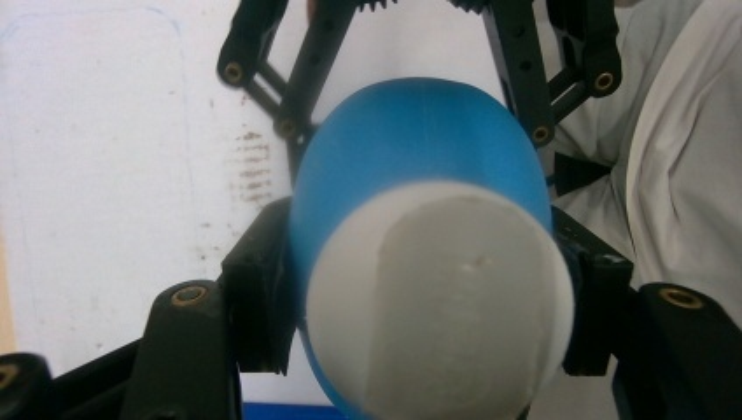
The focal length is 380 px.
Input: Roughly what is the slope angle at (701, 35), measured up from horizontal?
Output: 18 degrees.
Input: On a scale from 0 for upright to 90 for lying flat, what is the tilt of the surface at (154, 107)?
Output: 90 degrees.
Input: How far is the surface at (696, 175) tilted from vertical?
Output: 53 degrees.
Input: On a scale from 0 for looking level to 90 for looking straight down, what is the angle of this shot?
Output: 82 degrees.
